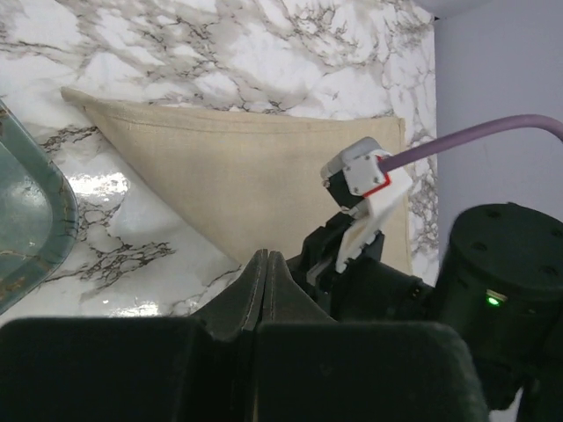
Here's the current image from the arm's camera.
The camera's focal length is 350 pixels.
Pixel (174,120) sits 27.3 centimetres from the camera.
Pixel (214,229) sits 30.5 centimetres from the camera.
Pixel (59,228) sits 21.3 centimetres from the camera.
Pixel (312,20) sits 39.0 centimetres from the camera.
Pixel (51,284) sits 22.0 centimetres from the camera.
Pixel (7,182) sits 19.8 centimetres from the camera.
